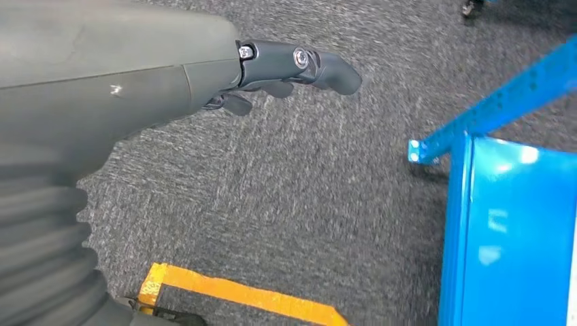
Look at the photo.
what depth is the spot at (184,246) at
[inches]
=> Its depth is about 22.4in.
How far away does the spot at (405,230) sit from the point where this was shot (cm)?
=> It's roughly 59.7cm from the lens.
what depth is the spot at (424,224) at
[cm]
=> The depth is 60.1cm.
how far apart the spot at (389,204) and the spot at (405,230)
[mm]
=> It's about 61mm.
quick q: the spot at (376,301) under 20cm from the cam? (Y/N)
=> N
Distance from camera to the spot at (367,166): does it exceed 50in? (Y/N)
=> N
